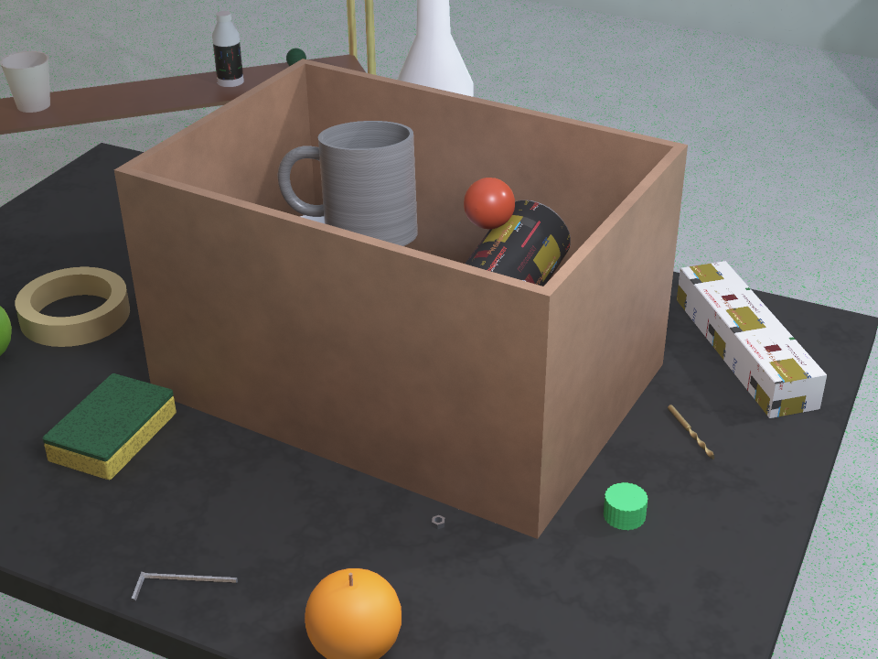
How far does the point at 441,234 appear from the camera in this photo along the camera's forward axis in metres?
1.19

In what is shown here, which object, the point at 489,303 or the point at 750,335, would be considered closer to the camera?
the point at 489,303

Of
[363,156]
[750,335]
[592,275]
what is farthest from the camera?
[750,335]

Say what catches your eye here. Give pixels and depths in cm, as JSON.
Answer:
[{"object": "hex key", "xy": [177, 577], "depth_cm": 92.1}, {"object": "sponge", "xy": [110, 426], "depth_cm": 103.2}]

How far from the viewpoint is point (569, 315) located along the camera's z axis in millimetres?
877

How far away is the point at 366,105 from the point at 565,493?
41.0 cm

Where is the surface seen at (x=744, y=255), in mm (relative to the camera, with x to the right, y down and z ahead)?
(617, -148, 2525)

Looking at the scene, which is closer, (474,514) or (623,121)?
(474,514)

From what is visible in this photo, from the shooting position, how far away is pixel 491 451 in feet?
3.06

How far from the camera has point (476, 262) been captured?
3.345 feet

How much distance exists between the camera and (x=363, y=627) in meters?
0.82

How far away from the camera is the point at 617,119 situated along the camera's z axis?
306.3 cm

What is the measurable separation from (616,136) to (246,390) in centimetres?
37.3

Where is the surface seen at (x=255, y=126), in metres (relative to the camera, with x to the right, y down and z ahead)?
(-0.165, -0.182, 1.124)

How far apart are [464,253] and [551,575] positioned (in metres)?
0.37

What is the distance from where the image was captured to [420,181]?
1.17m

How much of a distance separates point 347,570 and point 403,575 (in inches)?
3.33

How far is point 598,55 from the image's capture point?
3.40 meters
